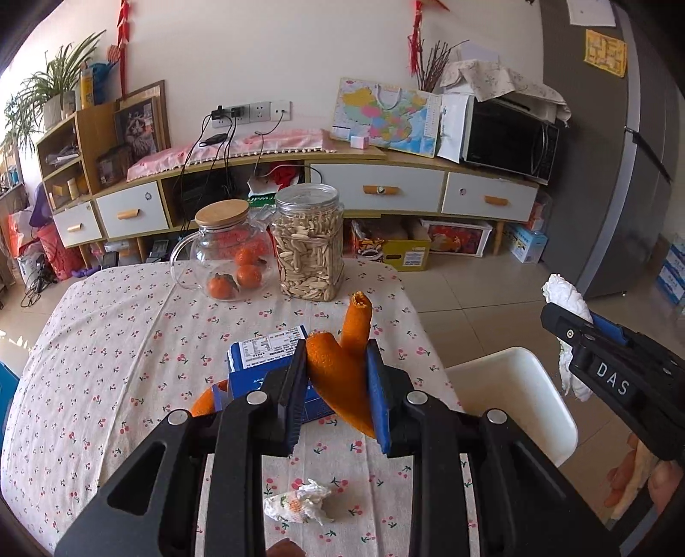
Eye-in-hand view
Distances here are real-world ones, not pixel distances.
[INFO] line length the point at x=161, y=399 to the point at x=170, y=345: 8.5 cm
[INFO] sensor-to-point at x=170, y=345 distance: 30.7 cm
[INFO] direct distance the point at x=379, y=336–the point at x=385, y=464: 16.4 cm
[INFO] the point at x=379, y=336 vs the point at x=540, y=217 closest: The point at x=379, y=336
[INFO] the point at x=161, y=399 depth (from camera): 24.3 cm
